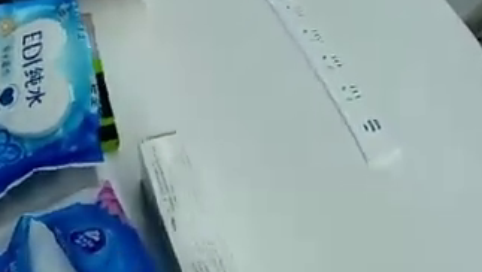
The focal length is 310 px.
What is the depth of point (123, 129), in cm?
24.2
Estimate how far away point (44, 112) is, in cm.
19.4
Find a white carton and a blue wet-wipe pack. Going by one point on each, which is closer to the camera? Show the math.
White carton: pixel (172, 186), depth ≈ 16.5 cm
Blue wet-wipe pack: pixel (29, 111), depth ≈ 19.4 cm
Compare the depths: 16.5 < 19.4
Closer to the camera: white carton
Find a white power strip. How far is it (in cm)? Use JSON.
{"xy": [337, 73], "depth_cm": 31.3}
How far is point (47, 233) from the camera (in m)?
0.149
